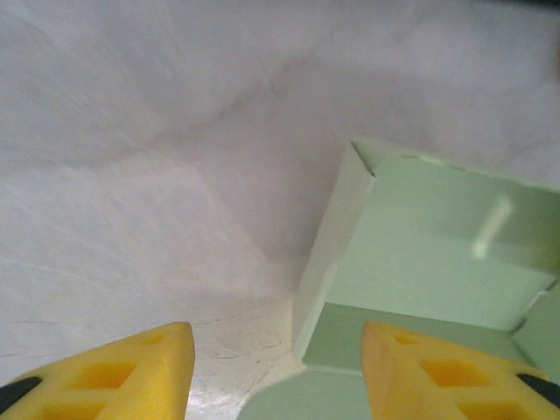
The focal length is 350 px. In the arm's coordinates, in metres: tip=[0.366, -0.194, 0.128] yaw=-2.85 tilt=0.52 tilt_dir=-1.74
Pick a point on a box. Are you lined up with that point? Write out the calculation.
Box: pixel (421, 253)
Going straight down, the gripper lands at: (229, 274)
Offset right in the picture ≈ 0.109 m
Offset up in the picture ≈ 0.011 m
Picture right, in the arm's axes = (cos(yaw), sin(yaw)) = (cos(-2.85), sin(-2.85)) = (-0.958, -0.287)
Picture up, in the arm's axes = (-sin(yaw), cos(yaw)) = (0.287, -0.958)
Move = offset right * picture right + offset up * picture up = 0.109 * (-0.958, -0.287) + 0.011 * (0.287, -0.958) = (-0.101, -0.042) m
Target = tip + move = (0.366, -0.194) + (-0.101, -0.042) = (0.265, -0.236) m
Distance to move = sqrt((-0.101)^2 + (-0.042)^2) = 0.109 m
Lined up (within 0.02 m)? 0.109 >= 0.02, so no
